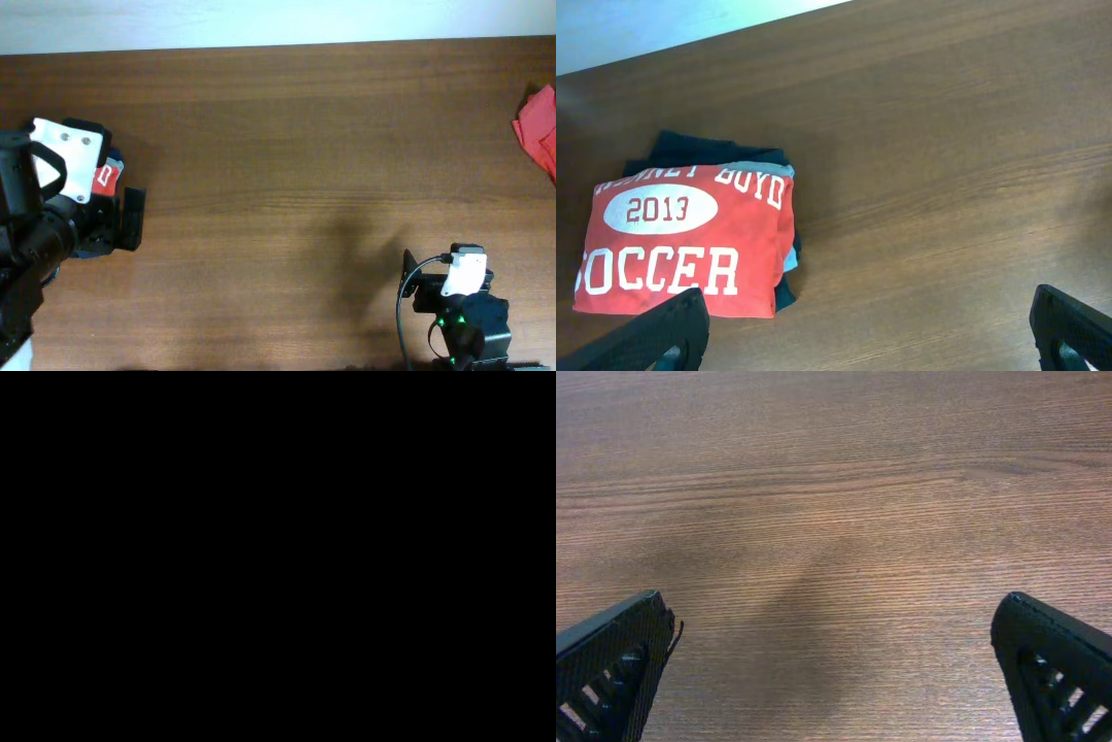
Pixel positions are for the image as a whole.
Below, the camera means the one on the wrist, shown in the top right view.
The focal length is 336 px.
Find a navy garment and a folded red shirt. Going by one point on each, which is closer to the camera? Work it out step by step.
Navy garment: at (696, 143), depth ≈ 54.5 cm
Folded red shirt: at (681, 243), depth ≈ 38.0 cm
Depths: 38.0 < 54.5
Closer to the camera: folded red shirt
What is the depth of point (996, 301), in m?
0.444
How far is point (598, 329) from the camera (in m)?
0.479
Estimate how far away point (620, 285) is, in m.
0.372
